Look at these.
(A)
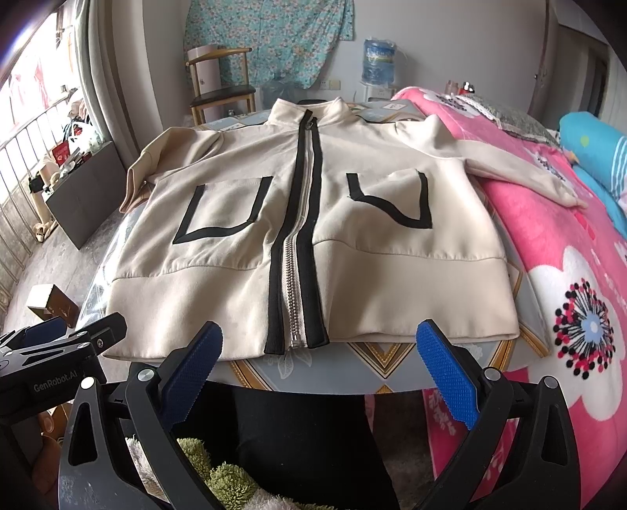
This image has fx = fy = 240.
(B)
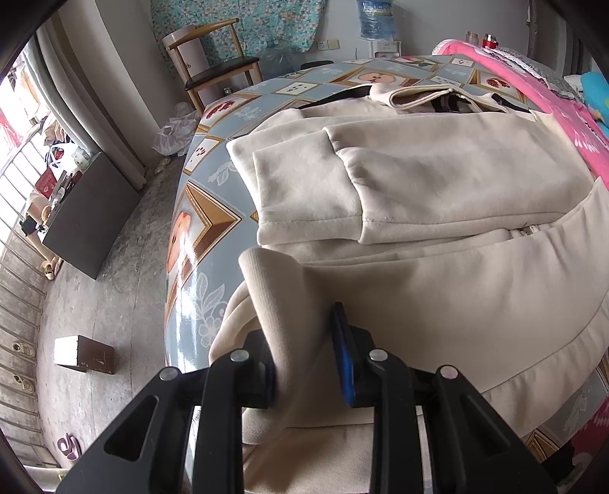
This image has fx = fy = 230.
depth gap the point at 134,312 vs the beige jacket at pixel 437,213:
60 centimetres
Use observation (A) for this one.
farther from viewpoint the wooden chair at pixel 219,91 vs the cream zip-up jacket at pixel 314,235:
The wooden chair
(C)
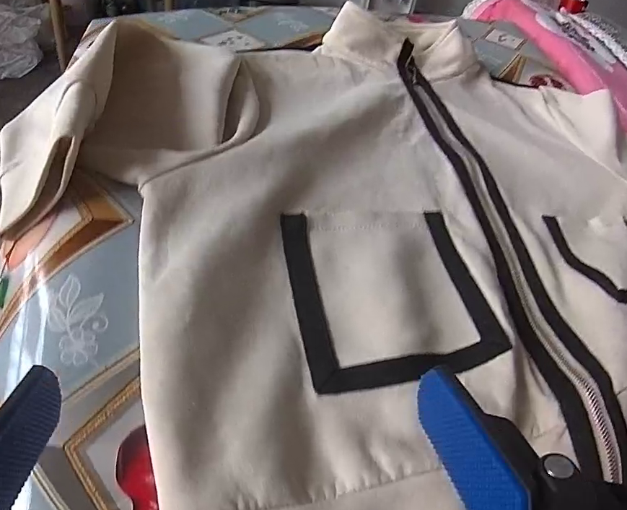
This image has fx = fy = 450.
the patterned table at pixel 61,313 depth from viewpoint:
21 centimetres
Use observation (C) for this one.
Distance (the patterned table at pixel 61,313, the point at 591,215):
42 centimetres
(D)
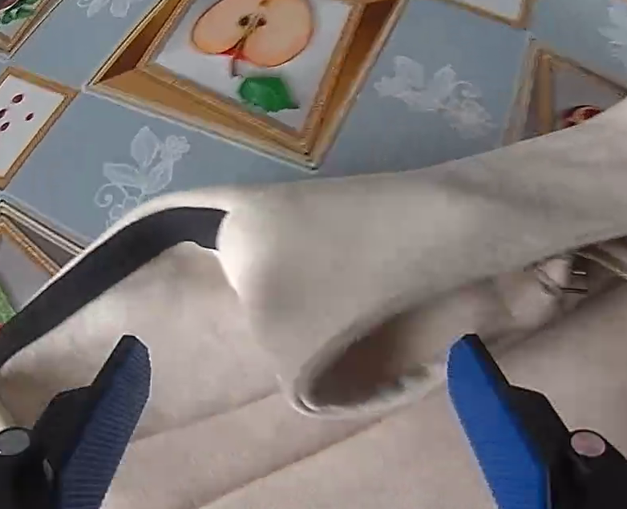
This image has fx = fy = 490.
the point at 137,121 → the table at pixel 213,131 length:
4 centimetres
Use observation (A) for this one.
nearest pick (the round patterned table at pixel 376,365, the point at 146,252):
The round patterned table at pixel 376,365
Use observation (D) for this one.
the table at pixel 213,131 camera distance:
22 centimetres
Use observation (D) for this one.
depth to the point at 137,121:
22 centimetres
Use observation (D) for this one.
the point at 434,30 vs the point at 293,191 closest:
The point at 293,191
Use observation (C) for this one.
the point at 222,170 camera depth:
28 centimetres
